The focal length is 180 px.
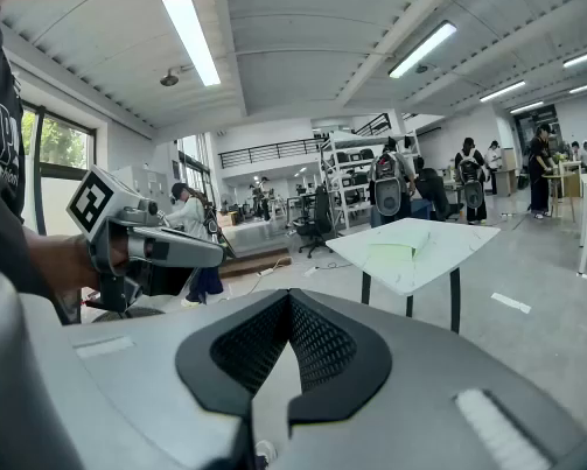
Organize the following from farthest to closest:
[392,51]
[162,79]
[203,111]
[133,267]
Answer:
1. [203,111]
2. [392,51]
3. [162,79]
4. [133,267]

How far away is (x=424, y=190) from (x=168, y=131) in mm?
4618

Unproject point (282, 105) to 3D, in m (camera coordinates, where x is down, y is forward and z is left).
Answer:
(-2.430, 2.776, 0.199)

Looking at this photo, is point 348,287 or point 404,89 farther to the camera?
point 404,89

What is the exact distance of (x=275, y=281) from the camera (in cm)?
235.4

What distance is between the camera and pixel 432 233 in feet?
2.65

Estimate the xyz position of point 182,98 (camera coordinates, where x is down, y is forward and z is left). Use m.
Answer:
(-1.998, 1.905, 1.708)

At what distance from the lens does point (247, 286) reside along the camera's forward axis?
235.1cm

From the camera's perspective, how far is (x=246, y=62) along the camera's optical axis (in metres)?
1.53

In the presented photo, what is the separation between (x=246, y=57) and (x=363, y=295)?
2728 mm

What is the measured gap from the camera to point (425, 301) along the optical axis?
1.29 metres

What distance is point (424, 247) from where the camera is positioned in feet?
2.29

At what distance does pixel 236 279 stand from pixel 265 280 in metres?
0.51

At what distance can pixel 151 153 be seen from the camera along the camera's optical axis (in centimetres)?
260.7

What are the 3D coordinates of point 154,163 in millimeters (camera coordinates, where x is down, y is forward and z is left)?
(-1294, 2732, 2742)

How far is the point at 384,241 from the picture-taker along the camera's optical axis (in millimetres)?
719

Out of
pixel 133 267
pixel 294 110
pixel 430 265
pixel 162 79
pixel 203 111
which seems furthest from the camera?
pixel 294 110

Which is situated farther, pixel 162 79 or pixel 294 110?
pixel 294 110

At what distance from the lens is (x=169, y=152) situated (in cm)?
331.3

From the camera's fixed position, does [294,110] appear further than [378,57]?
Yes

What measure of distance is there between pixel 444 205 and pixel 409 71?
95.13 inches

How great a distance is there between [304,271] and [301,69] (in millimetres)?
2933

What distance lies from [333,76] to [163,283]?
3316mm
